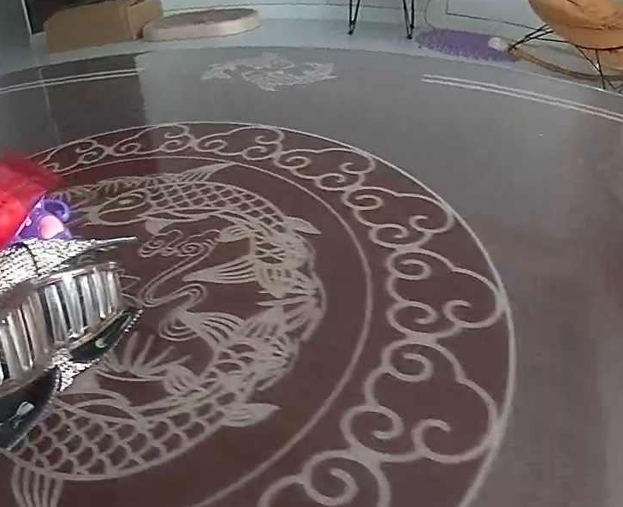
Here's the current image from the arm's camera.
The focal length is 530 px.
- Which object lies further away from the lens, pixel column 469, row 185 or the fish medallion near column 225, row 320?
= pixel column 469, row 185
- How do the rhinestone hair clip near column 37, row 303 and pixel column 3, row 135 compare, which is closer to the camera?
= rhinestone hair clip near column 37, row 303
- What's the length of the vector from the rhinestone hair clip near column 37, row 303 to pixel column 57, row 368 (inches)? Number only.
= 1.0
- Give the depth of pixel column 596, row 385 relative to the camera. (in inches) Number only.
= 6.5
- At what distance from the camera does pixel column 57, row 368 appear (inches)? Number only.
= 6.8
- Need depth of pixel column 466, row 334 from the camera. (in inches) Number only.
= 7.3
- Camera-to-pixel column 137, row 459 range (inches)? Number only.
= 5.8
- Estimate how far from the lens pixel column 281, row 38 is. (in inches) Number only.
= 90.6
